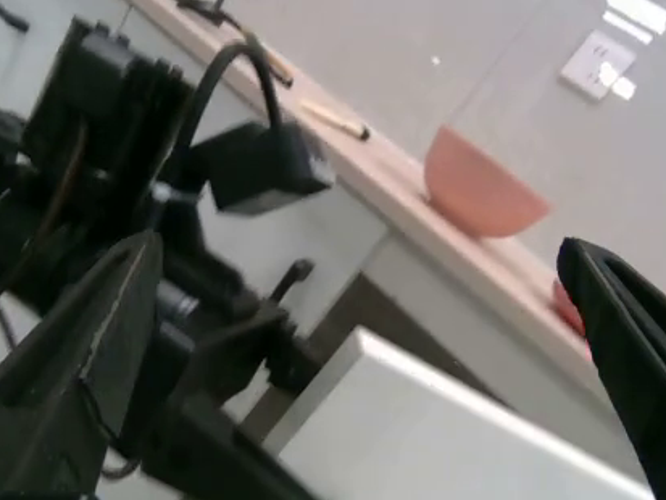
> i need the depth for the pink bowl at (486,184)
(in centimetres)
51.3 cm
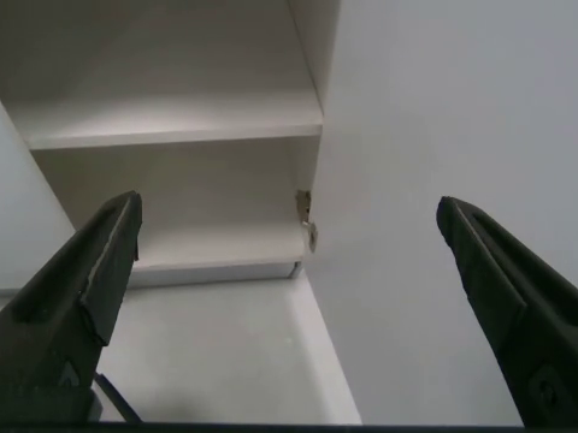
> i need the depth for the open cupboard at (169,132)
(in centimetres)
49.5 cm
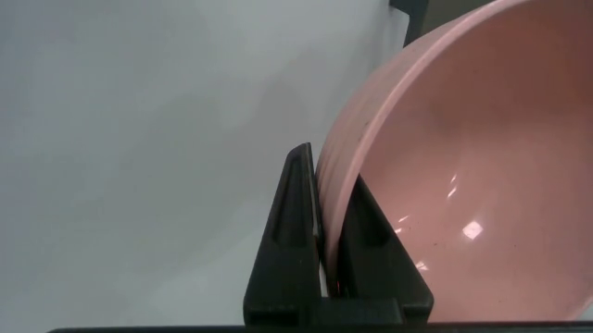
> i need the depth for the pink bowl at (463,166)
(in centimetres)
15.0 cm
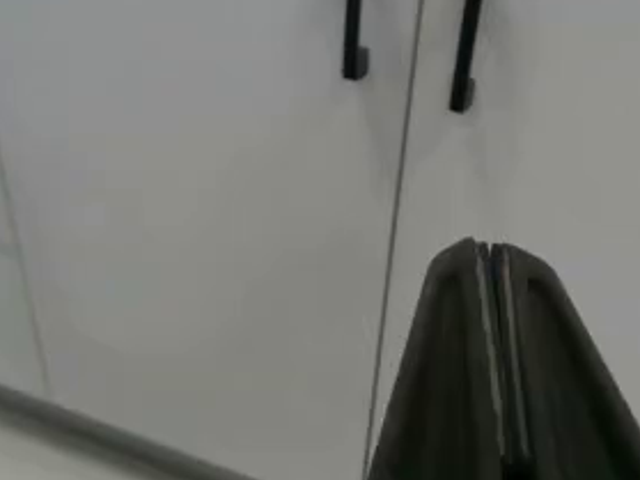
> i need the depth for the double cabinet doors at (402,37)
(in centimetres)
53.3 cm
